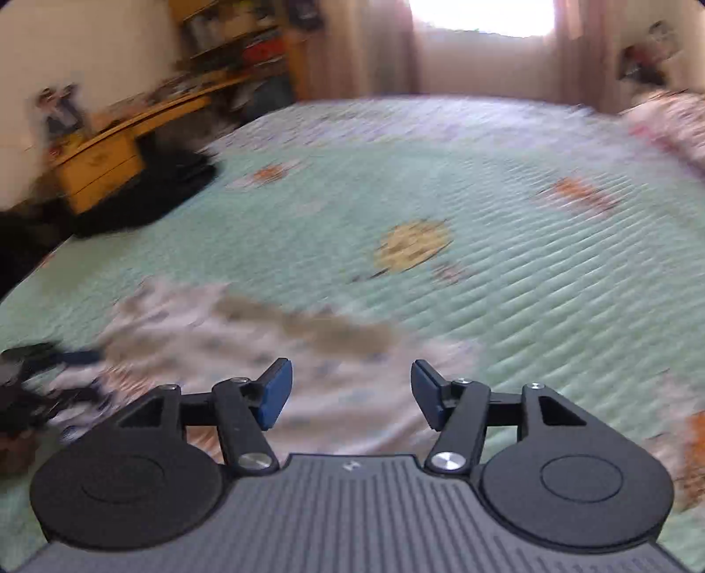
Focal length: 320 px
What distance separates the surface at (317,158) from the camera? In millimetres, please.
Approximately 597 millimetres.
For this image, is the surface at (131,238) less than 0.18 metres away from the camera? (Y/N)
N
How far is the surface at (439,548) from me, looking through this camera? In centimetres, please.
Roughly 3.4 centimetres from the viewpoint.
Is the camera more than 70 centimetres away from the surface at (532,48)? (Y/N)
Y
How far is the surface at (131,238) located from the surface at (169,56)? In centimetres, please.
Around 229.9 centimetres, point to point.
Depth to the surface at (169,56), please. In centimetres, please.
It's roughly 170.0 centimetres from the lens.
